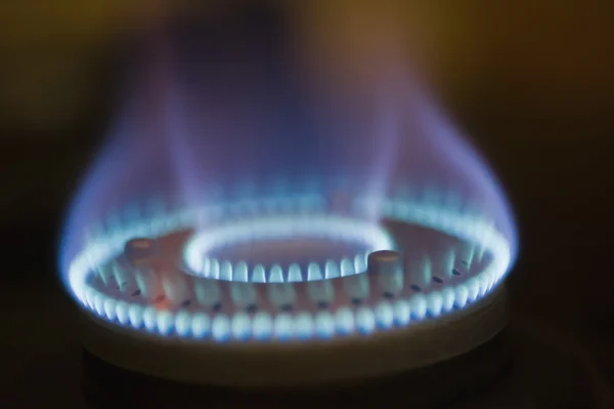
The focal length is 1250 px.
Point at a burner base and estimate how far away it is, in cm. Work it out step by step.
Location: (297, 353)
Opposite edges: (88, 350), (499, 331)
Size in pixels = √((499 − 88)² + (350 − 331)²) = 411 px
Real size ≈ 8.7 cm
Depth = focal length × real size / size in pixels = 1250 × 8.7 / 411 = 26.5 cm
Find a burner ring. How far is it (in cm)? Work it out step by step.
Location: (280, 233)
Opposite edges: (184, 255), (391, 239)
Size in pixels = √((391 − 184)² + (255 − 239)²) = 208 px
Real size ≈ 5.4 cm
Depth = focal length × real size / size in pixels = 1250 × 5.4 / 208 = 32.5 cm
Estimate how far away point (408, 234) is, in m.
0.320
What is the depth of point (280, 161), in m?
0.402
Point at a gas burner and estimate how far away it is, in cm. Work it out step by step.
Location: (290, 290)
Opposite edges: (78, 296), (501, 278)
Size in pixels = √((501 − 78)² + (296 − 278)²) = 423 px
Real size ≈ 9.4 cm
Depth = focal length × real size / size in pixels = 1250 × 9.4 / 423 = 27.8 cm
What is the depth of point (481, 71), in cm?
39.6
